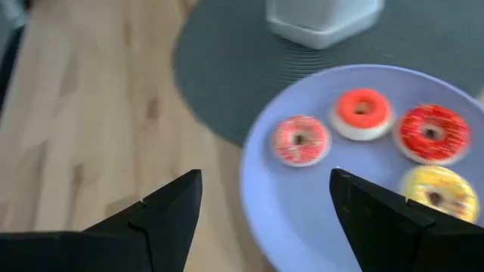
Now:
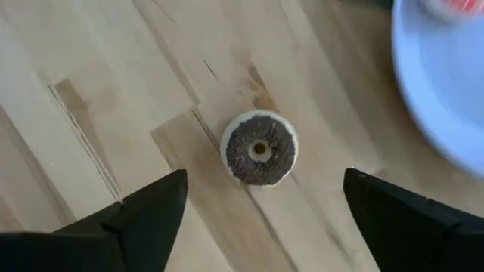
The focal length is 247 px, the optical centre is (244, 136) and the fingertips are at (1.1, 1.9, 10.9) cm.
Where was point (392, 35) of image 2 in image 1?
[241, 167]
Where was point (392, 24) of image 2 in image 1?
[244, 160]
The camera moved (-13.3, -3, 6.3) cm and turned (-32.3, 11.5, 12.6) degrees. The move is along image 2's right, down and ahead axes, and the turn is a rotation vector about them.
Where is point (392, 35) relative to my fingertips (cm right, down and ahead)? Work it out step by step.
Same point in image 1: (241, 167)
Lens distortion: small
Without the rotation = (241, 167) rotated by (32.3, -11.5, -12.6) degrees = (178, 26)
Shift in x = 178 - 392 = -214 px
Pixels from centre = 178 - 244 = -66 px
Depth = (focal length × move right - pixels from centre × move ahead) / shift = (247 × (-13.3) - (-66) × 6.3) / (-214) = (-3285.1 - (-415.8)) / (-214) = -2869.3 / (-214) = 13.4 cm
Right of the camera ≈ 8.2 cm
Down from the camera ≈ -5.6 cm
From the fingertips = (right, down, depth) - fingertips = (8.2, -5.6, 13.4) - (1.1, 1.9, 10.9) = (7.1, -7.5, 2.5) cm
Between the fingers? no
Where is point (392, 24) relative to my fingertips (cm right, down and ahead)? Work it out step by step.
Same point in image 1: (244, 160)
Lens distortion: small
Without the rotation = (244, 160) rotated by (32.3, -11.5, -12.6) degrees = (179, 17)
Shift in x = 179 - 392 = -213 px
Pixels from centre = 179 - 244 = -65 px
Depth = (focal length × move right - pixels from centre × move ahead) / shift = (247 × (-13.3) - (-65) × 6.3) / (-213) = (-3285.1 - (-409.5)) / (-213) = -2875.6 / (-213) = 13.5 cm
Right of the camera = (x - centre x) × depth / focal length = (392 - 244) × 13.5 / 247 = 8.1 cm
Down from the camera = (y - centre y) × depth / focal length = (24 - 136) × 13.5 / 247 = -6.1 cm
From the fingertips = (right, down, depth) - fingertips = (8.1, -6.1, 13.5) - (1.1, 1.9, 10.9) = (7.0, -8.0, 2.6) cm
Between the fingers? no
